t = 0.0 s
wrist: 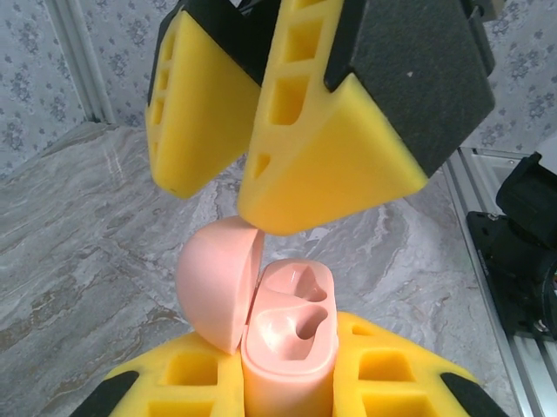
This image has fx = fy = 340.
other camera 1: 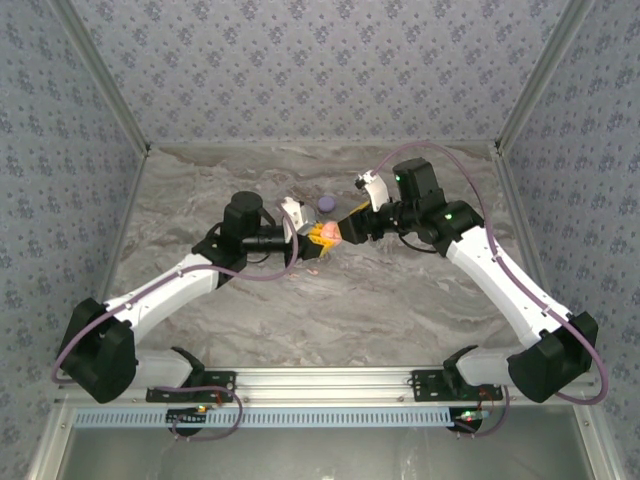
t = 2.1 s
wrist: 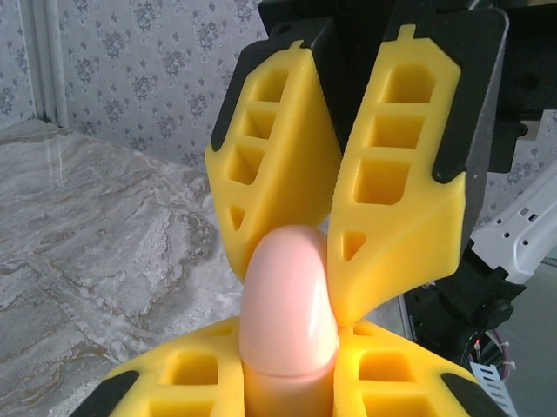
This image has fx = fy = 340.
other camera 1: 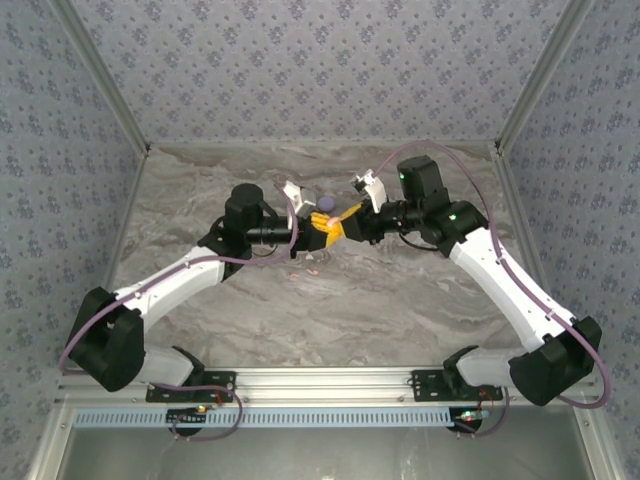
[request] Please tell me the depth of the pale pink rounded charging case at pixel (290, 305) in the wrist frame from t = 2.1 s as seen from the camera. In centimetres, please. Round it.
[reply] 6 centimetres
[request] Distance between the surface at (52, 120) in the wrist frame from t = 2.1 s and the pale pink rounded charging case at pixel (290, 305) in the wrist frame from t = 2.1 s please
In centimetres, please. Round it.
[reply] 83 centimetres
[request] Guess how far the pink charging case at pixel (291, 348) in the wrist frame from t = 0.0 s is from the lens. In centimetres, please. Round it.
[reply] 7 centimetres
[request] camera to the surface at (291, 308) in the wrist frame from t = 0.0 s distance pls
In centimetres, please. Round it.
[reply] 7 centimetres
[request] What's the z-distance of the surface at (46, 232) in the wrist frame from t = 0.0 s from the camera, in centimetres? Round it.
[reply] 45 centimetres
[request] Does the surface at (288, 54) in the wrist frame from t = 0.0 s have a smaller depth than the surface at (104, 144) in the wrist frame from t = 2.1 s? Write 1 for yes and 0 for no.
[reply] 1
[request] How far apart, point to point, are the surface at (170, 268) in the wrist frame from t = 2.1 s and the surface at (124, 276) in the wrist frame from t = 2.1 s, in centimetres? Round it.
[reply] 5 centimetres
